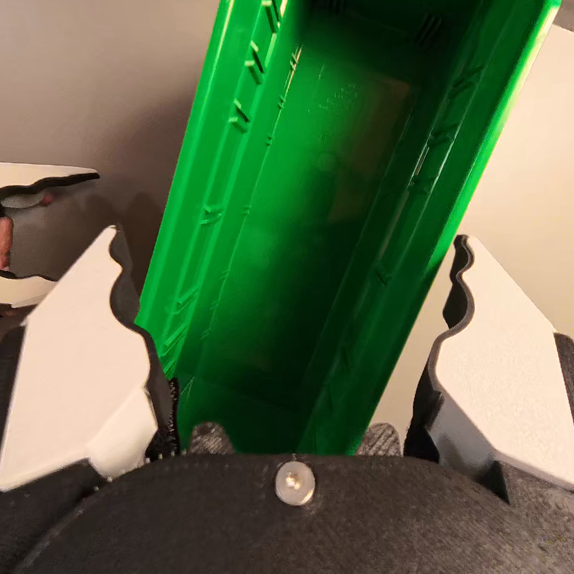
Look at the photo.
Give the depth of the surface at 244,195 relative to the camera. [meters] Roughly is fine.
Measured from the camera, the surface at 244,195 is 0.20 meters away.
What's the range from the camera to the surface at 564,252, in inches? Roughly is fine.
The camera sees the surface at 564,252 at a depth of 12 inches.
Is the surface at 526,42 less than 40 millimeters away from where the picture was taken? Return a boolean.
False
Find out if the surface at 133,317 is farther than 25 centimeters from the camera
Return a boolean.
False
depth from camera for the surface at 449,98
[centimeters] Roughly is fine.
The estimated depth of the surface at 449,98 from the camera is 14 centimeters.
